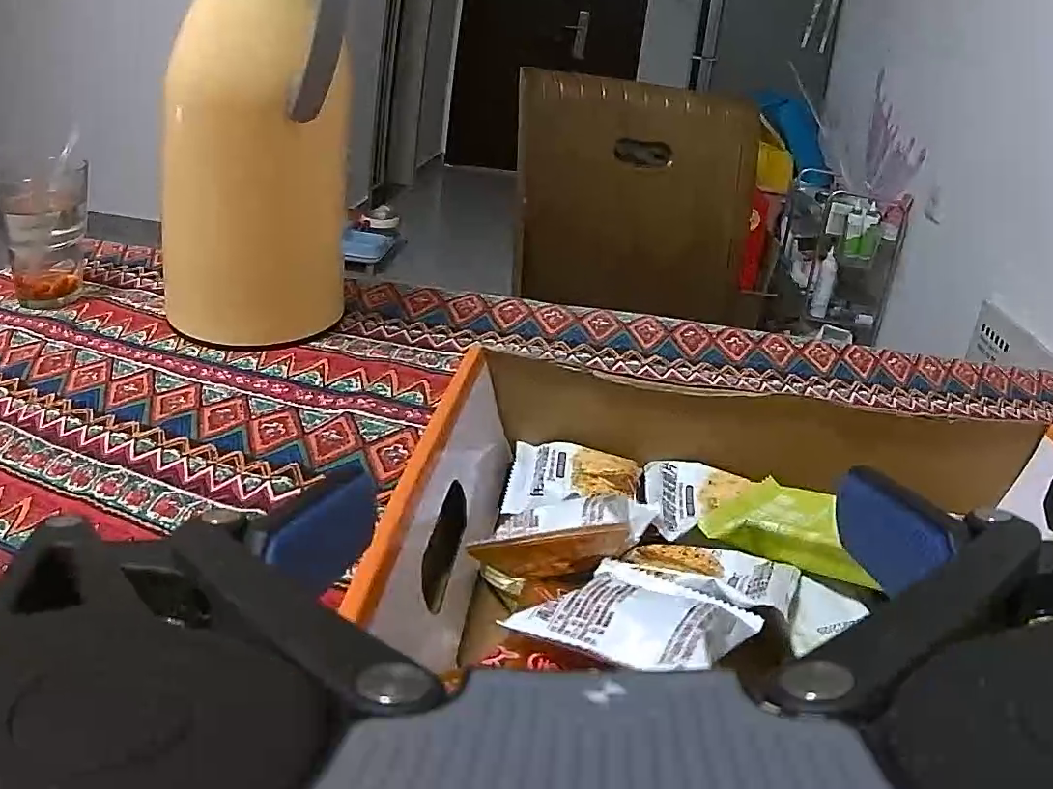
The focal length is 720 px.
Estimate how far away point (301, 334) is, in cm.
46.6
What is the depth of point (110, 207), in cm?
252.1
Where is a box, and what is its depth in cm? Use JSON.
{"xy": [412, 585], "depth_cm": 21.6}
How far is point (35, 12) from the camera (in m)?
2.19
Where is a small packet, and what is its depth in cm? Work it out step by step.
Pixel: (547, 471)
Edges: (509, 478), (639, 478)
Size in the image = 639 - 509 = 130 px
True size ≈ 6.1 cm
Distance from the camera = focal length · true size / size in the image = 720 · 6.1 / 130 = 33.8 cm
